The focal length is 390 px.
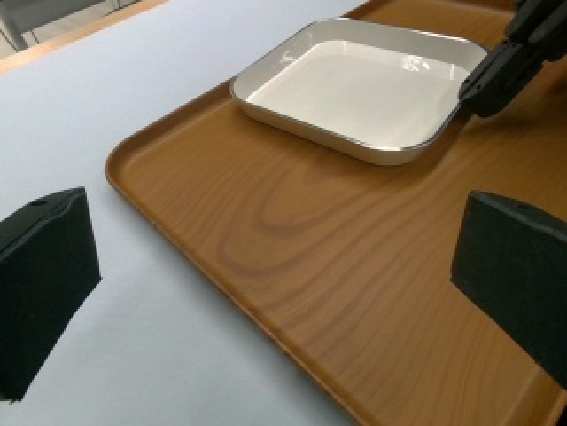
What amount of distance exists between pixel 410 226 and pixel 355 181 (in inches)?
1.69

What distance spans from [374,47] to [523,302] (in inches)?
12.01

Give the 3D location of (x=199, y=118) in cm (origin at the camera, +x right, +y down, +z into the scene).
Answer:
(-6.4, -7.2, 28.8)

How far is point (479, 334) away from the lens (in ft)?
0.560

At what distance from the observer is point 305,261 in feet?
0.655

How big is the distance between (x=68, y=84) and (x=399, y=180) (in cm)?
31.5

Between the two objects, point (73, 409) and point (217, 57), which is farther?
point (217, 57)

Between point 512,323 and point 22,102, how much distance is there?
1.321 ft

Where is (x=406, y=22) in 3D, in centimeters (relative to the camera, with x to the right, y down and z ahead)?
(11.4, -17.8, 37.0)

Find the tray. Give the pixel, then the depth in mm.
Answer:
(316,247), 205 mm

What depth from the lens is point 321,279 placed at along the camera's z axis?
19.3 cm

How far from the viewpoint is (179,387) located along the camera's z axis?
16.2 cm

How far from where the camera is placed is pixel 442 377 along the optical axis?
0.523 feet

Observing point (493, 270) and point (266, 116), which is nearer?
point (493, 270)

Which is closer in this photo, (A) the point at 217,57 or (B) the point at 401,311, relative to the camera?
(B) the point at 401,311

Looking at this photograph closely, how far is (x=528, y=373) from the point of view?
0.527 ft

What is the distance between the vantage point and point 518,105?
0.277m

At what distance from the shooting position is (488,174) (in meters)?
0.234
